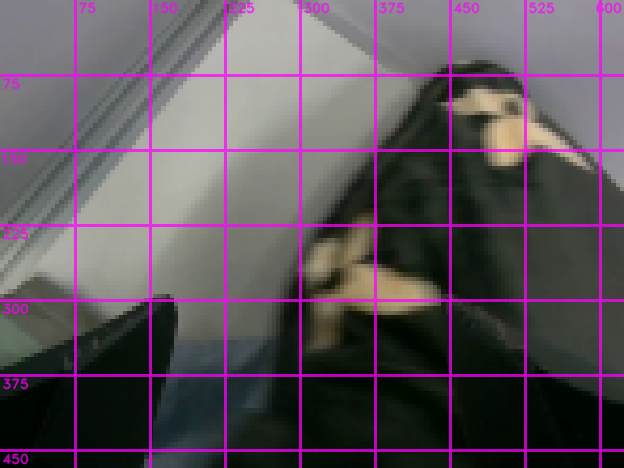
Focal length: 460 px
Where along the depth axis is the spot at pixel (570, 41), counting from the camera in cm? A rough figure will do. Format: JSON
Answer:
{"result_cm": 48}
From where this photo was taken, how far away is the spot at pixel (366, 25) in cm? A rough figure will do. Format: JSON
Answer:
{"result_cm": 60}
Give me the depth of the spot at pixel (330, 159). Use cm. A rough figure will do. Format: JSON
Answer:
{"result_cm": 55}
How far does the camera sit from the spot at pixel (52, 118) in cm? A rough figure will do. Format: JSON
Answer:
{"result_cm": 47}
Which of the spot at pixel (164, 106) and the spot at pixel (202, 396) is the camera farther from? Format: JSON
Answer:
{"result": "spot at pixel (164, 106)"}
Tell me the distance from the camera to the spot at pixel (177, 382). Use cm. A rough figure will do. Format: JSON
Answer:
{"result_cm": 42}
